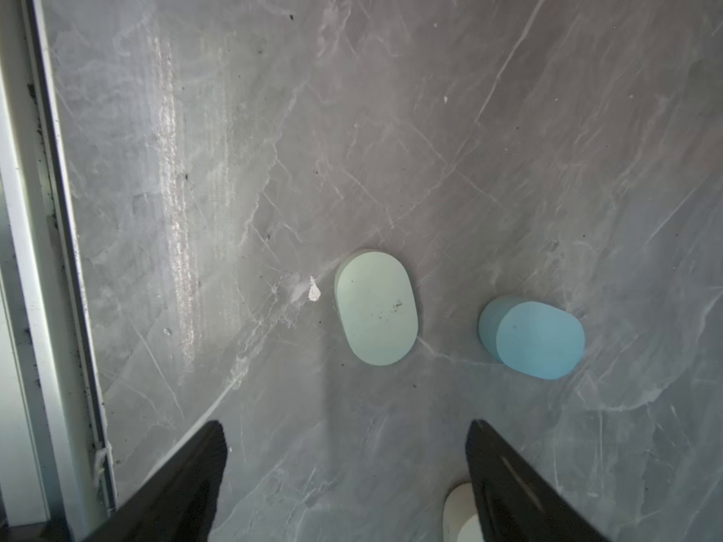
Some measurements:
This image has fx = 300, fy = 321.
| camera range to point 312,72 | 16 cm |
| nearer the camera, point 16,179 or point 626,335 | point 16,179 |
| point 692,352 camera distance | 24 cm |
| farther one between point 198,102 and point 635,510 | point 635,510 |
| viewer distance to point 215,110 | 15 cm |
